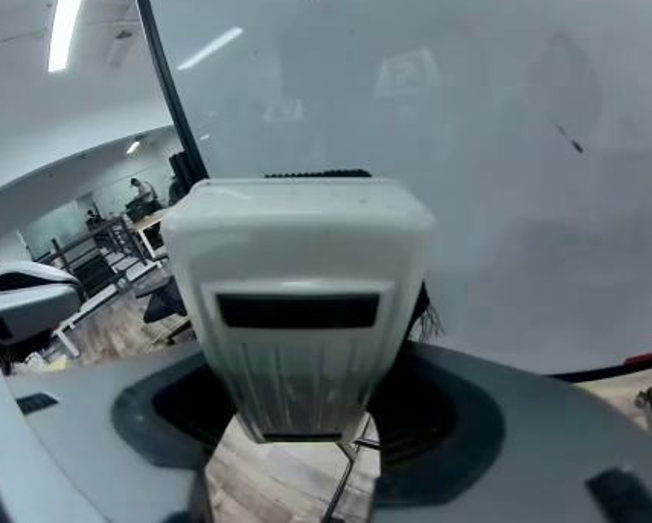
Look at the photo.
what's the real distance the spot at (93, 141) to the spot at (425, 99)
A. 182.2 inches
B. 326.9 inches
A
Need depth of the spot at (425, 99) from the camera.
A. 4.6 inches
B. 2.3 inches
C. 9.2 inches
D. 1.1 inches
A
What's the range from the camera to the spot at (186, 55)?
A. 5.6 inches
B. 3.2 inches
A
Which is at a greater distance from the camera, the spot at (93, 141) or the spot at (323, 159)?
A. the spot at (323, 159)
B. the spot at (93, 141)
B
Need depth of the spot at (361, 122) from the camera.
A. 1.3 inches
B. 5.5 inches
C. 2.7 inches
B
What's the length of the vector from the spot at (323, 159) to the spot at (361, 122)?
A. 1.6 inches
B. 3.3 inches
A
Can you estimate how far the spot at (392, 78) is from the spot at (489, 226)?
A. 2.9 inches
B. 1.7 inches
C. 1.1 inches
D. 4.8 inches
D
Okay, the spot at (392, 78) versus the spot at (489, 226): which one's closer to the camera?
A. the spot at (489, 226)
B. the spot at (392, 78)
B
